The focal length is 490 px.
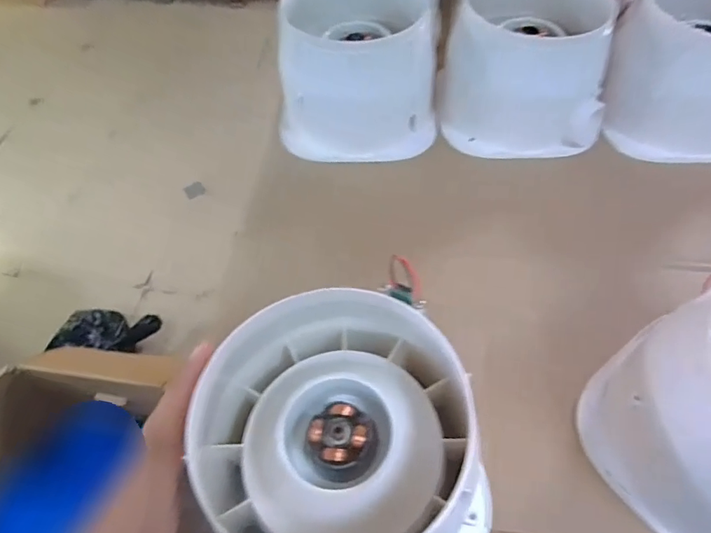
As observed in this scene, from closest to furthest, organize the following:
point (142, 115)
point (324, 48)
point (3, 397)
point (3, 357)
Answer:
point (324, 48)
point (3, 397)
point (3, 357)
point (142, 115)

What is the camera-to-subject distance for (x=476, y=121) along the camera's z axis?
16.06 inches

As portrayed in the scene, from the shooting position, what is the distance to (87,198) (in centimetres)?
207.2

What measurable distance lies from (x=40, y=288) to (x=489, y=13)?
2.019m

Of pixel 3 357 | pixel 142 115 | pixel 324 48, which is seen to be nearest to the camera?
pixel 324 48

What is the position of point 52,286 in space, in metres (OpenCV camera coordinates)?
(-1.165, 0.076, 1.962)

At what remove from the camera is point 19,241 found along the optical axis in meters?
1.904

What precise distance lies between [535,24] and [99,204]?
2017mm

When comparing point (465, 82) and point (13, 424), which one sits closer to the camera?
point (465, 82)

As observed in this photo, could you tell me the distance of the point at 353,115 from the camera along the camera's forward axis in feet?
1.301

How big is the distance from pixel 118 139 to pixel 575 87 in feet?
6.952

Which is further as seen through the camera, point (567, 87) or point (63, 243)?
point (63, 243)

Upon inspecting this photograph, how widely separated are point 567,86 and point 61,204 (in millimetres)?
2159

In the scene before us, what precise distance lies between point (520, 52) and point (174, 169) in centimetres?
186.2

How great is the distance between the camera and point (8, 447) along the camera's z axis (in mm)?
1197

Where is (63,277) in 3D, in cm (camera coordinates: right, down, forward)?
(-111.9, 4.1, 195.1)

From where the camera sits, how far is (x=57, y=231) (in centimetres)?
199.1

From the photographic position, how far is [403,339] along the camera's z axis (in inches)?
10.50

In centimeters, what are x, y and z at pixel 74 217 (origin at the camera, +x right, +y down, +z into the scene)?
(-112.7, -19.7, 204.1)

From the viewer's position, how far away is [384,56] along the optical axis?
370 mm

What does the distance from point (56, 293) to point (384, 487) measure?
83.62 inches

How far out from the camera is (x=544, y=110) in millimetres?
391

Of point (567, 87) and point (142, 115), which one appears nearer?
point (567, 87)
